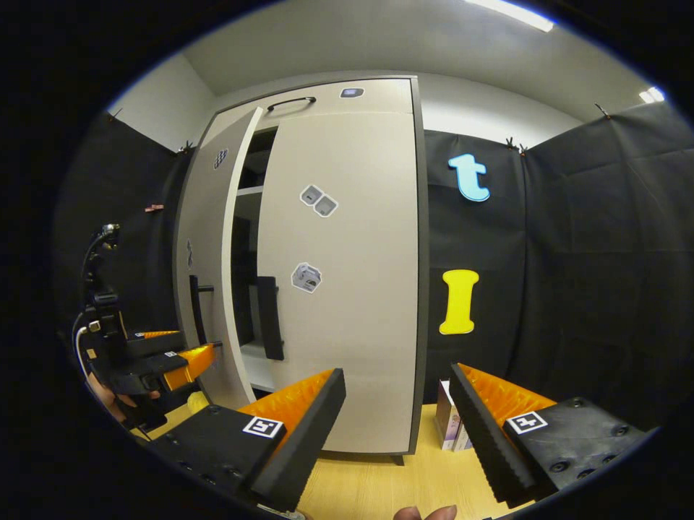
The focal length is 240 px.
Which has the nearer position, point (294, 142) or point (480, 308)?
point (294, 142)

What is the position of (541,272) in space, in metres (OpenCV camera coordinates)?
(0.860, 0.061, 0.770)

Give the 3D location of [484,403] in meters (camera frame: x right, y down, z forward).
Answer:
(0.061, 0.078, 0.075)

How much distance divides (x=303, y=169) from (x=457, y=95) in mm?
1568

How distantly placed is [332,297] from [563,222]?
3.252ft

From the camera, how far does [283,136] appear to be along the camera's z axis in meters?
0.381

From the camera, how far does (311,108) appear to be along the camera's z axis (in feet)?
1.271

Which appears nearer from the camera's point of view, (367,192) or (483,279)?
(367,192)

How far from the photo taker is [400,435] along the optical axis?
318 millimetres

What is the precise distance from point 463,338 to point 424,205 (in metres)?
0.886

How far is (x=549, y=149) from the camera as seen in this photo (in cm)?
67.9

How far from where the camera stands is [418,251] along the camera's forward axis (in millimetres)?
325

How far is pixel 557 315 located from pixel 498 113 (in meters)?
1.520

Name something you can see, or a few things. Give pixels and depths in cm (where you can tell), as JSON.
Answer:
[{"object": "wooden worktop", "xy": [375, 484]}, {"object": "tall pale cabinet", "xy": [361, 289], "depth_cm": 33.4}]

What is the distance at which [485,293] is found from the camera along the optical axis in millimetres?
908

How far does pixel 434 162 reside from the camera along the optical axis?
3.149 feet

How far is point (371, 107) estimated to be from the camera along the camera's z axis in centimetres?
36.3

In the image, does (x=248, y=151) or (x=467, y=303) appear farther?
(x=467, y=303)
